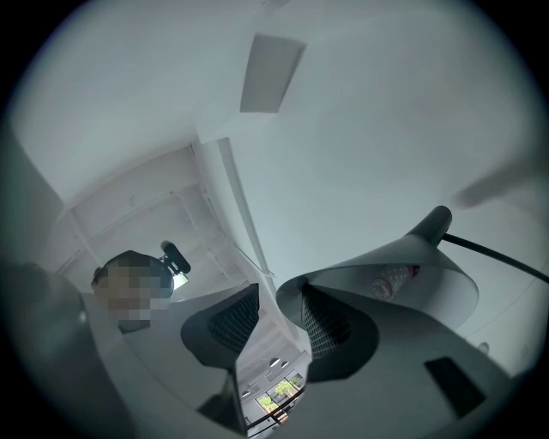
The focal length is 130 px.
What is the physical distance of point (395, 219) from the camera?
0.241 m

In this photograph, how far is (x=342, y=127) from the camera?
0.239 m

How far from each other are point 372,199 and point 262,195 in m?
0.497

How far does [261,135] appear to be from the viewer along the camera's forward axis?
0.446m

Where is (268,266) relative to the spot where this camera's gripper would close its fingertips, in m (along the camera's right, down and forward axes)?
(-0.098, 0.380, 1.058)

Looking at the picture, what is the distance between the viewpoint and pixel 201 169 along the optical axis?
3.993 feet

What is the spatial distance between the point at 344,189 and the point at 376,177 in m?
0.086

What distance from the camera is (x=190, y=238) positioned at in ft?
4.985

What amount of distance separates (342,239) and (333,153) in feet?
0.863

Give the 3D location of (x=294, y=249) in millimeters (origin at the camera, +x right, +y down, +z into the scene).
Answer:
(76, 156, 661)

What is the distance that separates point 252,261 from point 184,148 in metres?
1.463

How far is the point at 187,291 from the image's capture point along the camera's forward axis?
179.0 cm

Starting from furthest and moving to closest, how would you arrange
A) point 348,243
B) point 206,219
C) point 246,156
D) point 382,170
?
point 206,219, point 246,156, point 348,243, point 382,170

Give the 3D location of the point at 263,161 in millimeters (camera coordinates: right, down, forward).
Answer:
(-69, -246, 512)

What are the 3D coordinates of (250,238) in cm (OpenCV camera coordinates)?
(-23.0, 14.8, 99.3)

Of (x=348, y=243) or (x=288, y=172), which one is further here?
(x=288, y=172)

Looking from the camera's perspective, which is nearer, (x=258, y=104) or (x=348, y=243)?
(x=258, y=104)

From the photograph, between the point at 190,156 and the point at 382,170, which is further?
the point at 190,156

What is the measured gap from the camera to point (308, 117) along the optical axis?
0.284 m

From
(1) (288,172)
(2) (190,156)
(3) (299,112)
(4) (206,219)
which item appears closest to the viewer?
(3) (299,112)

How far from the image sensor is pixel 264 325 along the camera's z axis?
11.339 feet

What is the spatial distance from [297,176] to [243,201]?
53.0 cm

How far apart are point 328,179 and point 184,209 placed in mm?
1669

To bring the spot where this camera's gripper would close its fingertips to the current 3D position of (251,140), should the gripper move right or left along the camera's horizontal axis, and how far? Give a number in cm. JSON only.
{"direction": "left", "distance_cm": 11.6}

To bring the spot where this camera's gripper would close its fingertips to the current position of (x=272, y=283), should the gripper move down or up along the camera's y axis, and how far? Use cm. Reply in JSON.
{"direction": "down", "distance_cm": 64.8}

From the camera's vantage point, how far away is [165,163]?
3.415 ft

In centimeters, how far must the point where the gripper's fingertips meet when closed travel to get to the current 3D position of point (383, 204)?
30.0
